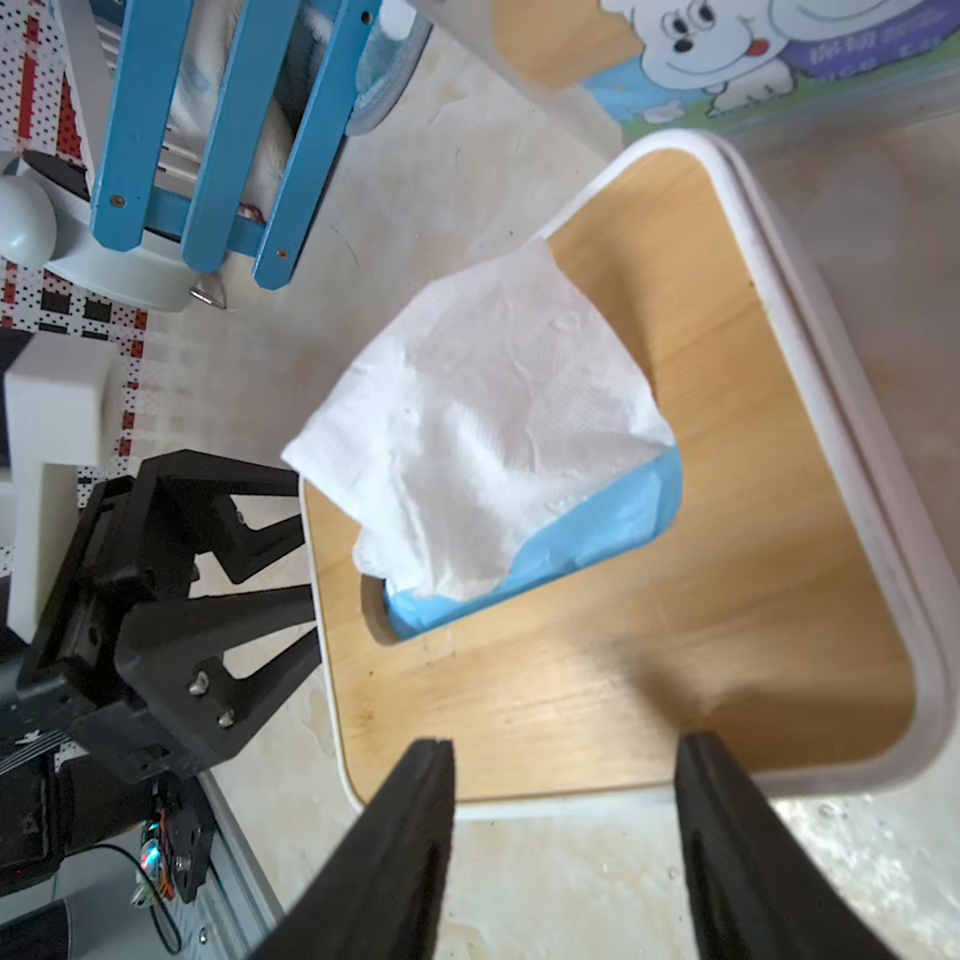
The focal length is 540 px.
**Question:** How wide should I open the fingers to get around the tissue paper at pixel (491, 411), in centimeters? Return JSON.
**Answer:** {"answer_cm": 6.7}

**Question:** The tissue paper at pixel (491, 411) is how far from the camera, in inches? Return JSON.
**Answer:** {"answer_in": 4.4}

